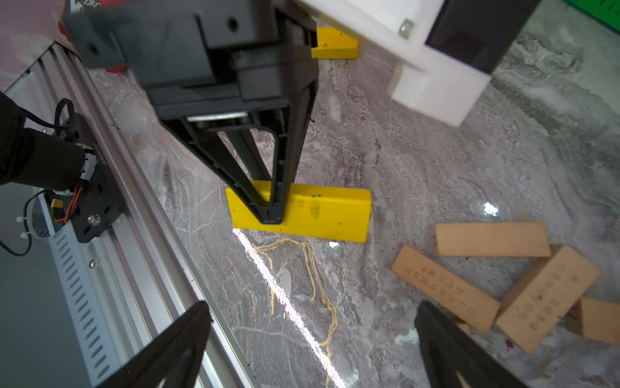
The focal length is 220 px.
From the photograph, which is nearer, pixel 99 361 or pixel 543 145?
pixel 543 145

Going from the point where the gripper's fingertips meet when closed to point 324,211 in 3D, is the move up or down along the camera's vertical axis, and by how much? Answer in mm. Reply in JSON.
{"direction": "up", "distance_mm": 39}

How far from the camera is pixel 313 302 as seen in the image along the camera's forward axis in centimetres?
20.3

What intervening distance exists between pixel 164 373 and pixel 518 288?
223 mm

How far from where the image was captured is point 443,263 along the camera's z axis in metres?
0.186

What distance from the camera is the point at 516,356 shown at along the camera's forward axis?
0.528 feet

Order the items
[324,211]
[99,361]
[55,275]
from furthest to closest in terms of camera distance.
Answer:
[55,275]
[99,361]
[324,211]

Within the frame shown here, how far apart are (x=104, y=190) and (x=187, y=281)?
0.170m

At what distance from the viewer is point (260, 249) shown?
22.7cm

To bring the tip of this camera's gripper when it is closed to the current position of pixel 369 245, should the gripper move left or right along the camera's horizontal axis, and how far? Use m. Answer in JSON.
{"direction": "right", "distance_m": 0.055}

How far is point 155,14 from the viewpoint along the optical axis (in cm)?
5.8

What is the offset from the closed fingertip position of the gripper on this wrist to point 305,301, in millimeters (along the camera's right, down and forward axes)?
(-5, 47, 110)

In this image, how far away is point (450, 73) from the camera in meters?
0.083

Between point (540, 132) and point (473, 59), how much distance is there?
0.181m

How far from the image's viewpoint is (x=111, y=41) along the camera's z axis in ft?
0.207

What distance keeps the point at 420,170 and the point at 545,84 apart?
0.436 feet

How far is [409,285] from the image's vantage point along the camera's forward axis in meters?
0.188

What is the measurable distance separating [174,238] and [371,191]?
22.9 centimetres

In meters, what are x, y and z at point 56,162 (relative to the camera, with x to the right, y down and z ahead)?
(-0.310, -0.031, 0.266)

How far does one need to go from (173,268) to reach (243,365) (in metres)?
0.123

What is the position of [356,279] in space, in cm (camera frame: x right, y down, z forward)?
(4.2, 7.6, 19.9)

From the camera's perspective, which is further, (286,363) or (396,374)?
(286,363)

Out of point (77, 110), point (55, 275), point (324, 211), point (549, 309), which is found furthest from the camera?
point (77, 110)

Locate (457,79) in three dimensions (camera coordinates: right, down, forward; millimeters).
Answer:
(57, -40, 84)

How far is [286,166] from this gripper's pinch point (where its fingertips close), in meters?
0.063

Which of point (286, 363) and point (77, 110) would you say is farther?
point (77, 110)

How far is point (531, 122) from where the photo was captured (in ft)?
0.640
